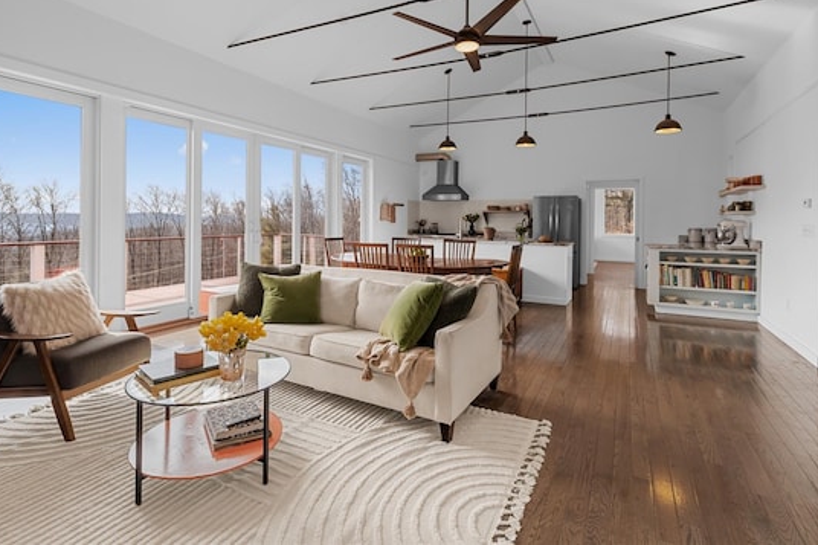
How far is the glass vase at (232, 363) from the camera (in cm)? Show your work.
Opposite edges: (232, 349), (232, 382)
Real size ~ 16.6 cm
Size in the image = 382 - 349 = 33 px
Focal length ~ 450 px
Distance from the camera = focal length * real size / size in the image = 450 * 16.6 / 33 = 226.4 cm
